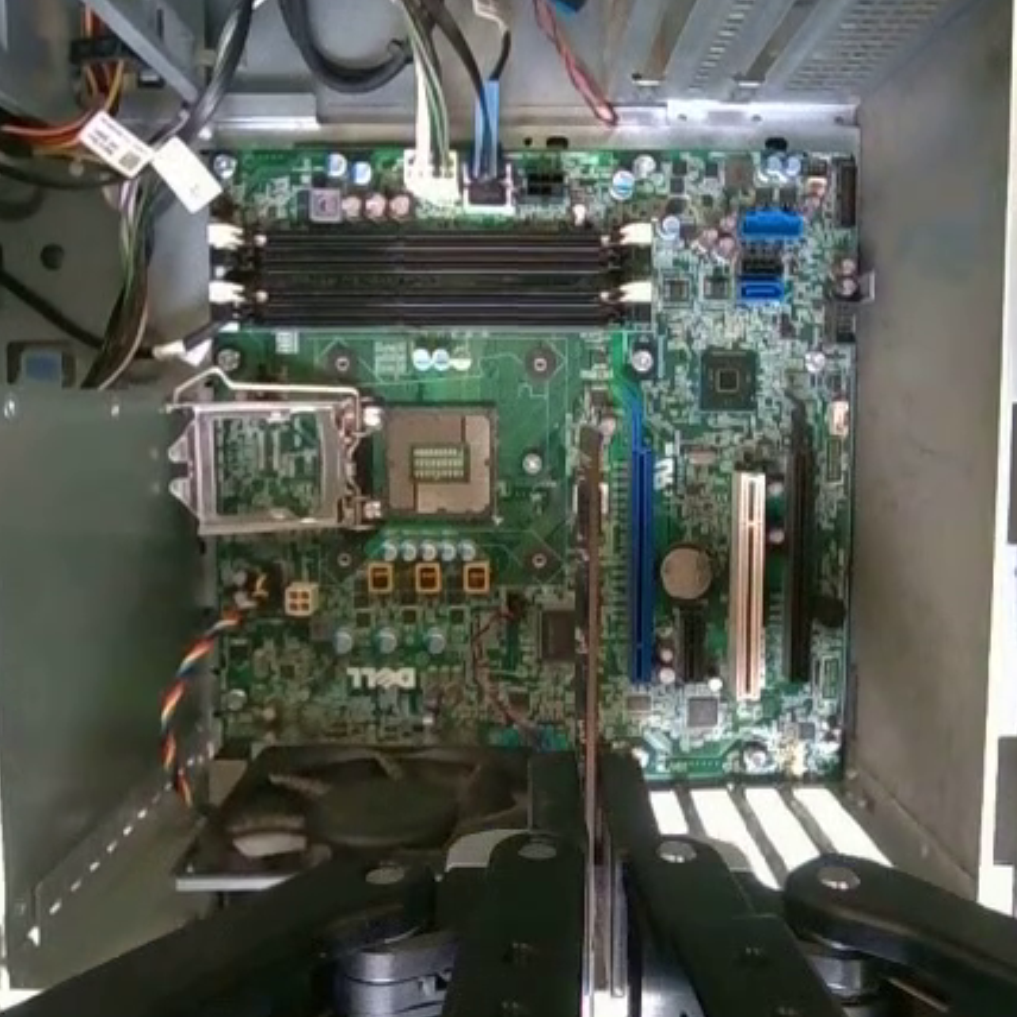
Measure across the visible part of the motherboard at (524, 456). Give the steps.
Actual size ≈ 24.5 cm
Edge pixels: (190, 444), (848, 469)
Size in the image = sqrt((848 - 190)^2 + (469 - 444)^2) = 658 px
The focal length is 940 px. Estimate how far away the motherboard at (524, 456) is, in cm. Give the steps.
Depth = focal length * actual size / size in the image = 940 * 24.5 / 658 = 35.0 cm
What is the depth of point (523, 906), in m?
0.099
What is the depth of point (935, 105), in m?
0.291
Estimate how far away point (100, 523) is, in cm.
28.0
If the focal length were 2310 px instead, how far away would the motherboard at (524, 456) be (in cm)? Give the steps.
Depth = focal length * actual size / size in the image = 2310 * 24.5 / 658 = 86.0 cm
